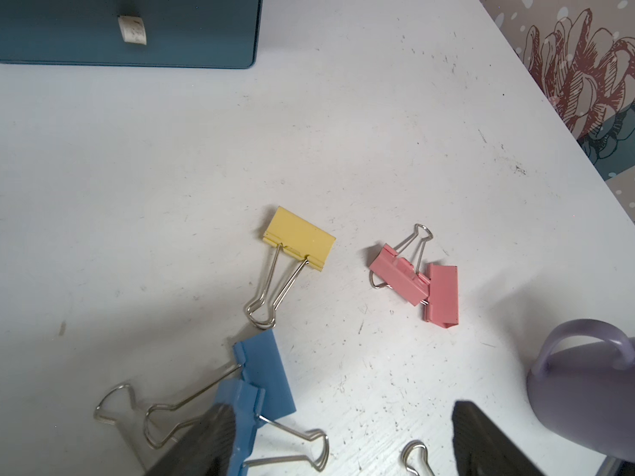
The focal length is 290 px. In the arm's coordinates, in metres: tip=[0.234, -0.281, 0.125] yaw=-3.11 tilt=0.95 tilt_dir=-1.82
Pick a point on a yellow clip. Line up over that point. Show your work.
Yellow clip: pixel (308, 242)
Spot straight below the gripper: (288, 402)
Error right in the image ≈ 0.008 m
Error up in the image ≈ 0.104 m
Image right, in the arm's axes = (cos(yaw), sin(yaw)) = (cos(-3.11), sin(-3.11)) = (-1.000, -0.032)
Image up, in the arm's axes = (-sin(yaw), cos(yaw)) = (0.032, -1.000)
Move = error right × image right + error up × image up = 0.008 × (-1.000, -0.032) + 0.104 × (0.032, -1.000) = (-0.005, -0.104) m
Target = tip + move = (0.234, -0.281) + (-0.005, -0.104) = (0.229, -0.385) m
Distance to move = √((-0.005)² + (-0.104)²) = 0.104 m
Lined up before moving (within 0.02 m)? 0.104 ≥ 0.02, so no
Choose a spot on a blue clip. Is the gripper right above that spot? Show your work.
Blue clip: pixel (262, 374)
Spot straight below the gripper: (288, 402)
Error right in the image ≈ -0.017 m
Error up in the image ≈ 0.015 m
Image right, in the arm's axes = (cos(yaw), sin(yaw)) = (cos(-3.11), sin(-3.11)) = (-1.000, -0.032)
Image up, in the arm's axes = (-sin(yaw), cos(yaw)) = (0.032, -1.000)
Move = error right × image right + error up × image up = -0.017 × (-1.000, -0.032) + 0.015 × (0.032, -1.000) = (0.017, -0.014) m
Target = tip + move = (0.234, -0.281) + (0.017, -0.014) = (0.251, -0.295) m
Distance to move = √(0.017² + (-0.014)²) = 0.022 m
Lined up (within 0.02 m)? 0.022 ≥ 0.02, so no
